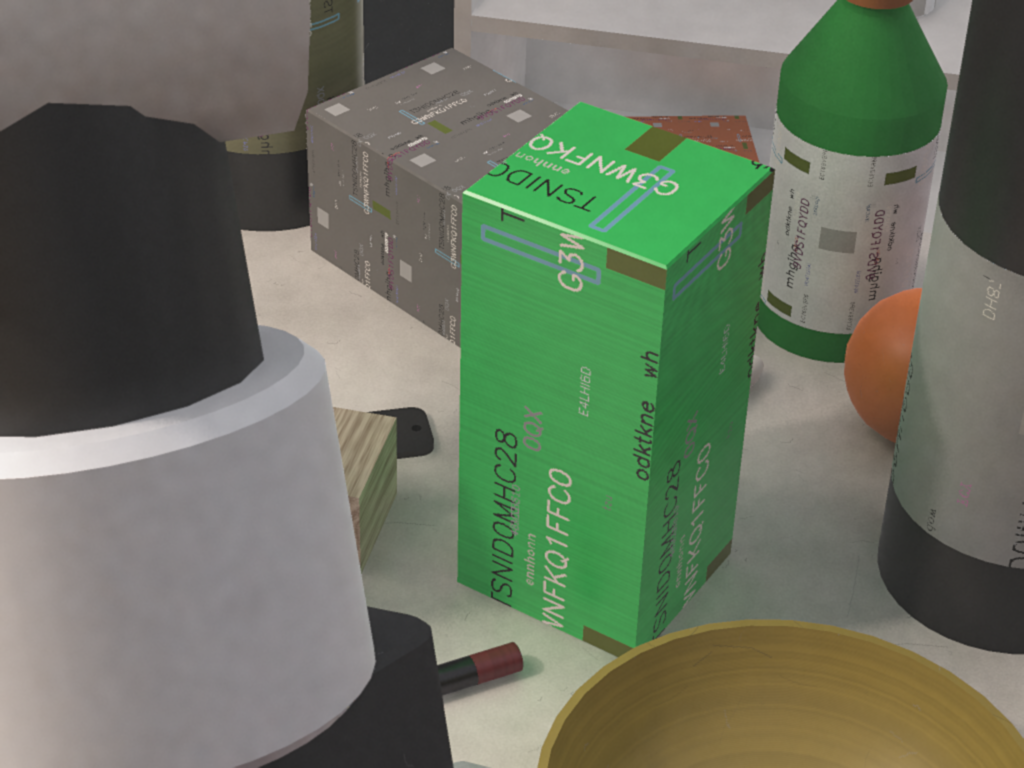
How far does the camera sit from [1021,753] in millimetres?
654

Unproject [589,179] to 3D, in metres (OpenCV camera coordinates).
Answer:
(0.025, -0.065, 0.681)

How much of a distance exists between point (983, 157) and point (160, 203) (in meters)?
0.394

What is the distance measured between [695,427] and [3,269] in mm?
421

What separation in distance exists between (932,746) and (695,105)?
1.892 metres

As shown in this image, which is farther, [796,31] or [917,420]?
[796,31]

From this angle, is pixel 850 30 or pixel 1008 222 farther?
pixel 850 30

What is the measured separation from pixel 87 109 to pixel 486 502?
17.46 inches

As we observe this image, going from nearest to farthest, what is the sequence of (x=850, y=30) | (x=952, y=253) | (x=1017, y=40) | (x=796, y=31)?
(x=1017, y=40)
(x=952, y=253)
(x=850, y=30)
(x=796, y=31)

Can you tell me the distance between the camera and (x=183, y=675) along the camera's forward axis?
324mm

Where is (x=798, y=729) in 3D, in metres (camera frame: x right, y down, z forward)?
(0.093, 0.112, 0.698)

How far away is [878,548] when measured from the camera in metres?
0.793

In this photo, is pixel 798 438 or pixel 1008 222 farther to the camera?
pixel 798 438

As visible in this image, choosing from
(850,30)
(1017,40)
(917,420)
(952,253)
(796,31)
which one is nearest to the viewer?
(1017,40)

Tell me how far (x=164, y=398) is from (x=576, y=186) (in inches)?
14.42

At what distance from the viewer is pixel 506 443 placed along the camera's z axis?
2.369 ft

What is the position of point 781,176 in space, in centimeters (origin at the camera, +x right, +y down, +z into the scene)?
(10.7, -8.3, 85.5)

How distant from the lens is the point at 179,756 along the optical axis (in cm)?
32.7

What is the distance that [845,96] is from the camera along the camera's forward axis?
818 millimetres

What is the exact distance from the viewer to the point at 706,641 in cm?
69.3

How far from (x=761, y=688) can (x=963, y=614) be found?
9.3 centimetres

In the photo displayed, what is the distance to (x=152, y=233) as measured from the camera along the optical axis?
318mm

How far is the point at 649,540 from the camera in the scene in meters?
0.713
